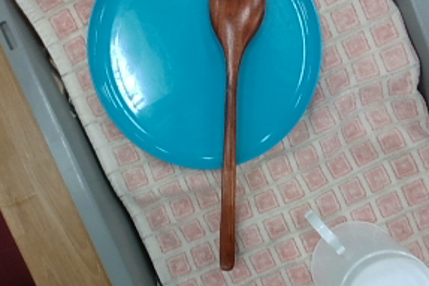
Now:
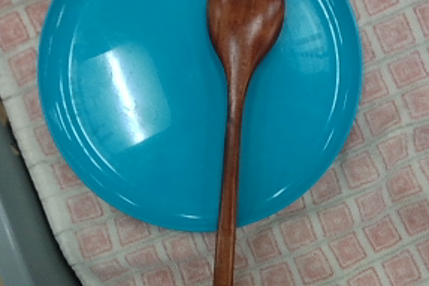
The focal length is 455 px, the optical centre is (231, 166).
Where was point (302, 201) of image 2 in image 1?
[282, 144]
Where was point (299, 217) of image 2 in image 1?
[280, 156]
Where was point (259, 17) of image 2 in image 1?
[247, 10]
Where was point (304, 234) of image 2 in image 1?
[284, 168]
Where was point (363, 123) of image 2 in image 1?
[325, 86]
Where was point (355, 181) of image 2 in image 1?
[318, 129]
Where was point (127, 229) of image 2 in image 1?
[158, 169]
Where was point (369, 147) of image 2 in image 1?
[328, 103]
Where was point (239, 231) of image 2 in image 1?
[238, 168]
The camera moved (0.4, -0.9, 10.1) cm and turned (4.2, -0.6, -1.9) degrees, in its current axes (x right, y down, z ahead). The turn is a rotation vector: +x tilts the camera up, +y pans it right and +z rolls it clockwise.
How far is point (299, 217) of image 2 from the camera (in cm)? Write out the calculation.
In image 1: (280, 156)
Lens distortion: small
Corrected for the turn = (280, 156) rotated by (-4.2, 0.6, 1.9) degrees = (285, 191)
Parallax in y = 191 - 217 = -26 px
Pixels from centre = 191 - 166 = 25 px
Depth = (focal length * move down - pixels from centre * move ahead) / parallax = (455 * (-0.9) - 25 * 10.1) / (-26) = (-409.5 - 252.5) / (-26) = -662 / (-26) = 25.5 cm
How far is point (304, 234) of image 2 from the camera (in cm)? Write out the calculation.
In image 1: (284, 168)
Lens distortion: small
Corrected for the turn = (284, 168) rotated by (-4.2, 0.6, 1.9) degrees = (288, 203)
Parallax in y = 203 - 234 = -31 px
Pixels from centre = 203 - 166 = 37 px
Depth = (focal length * move down - pixels from centre * move ahead) / parallax = (455 * (-0.9) - 37 * 10.1) / (-31) = (-409.5 - 373.7) / (-31) = -783.2 / (-31) = 25.3 cm
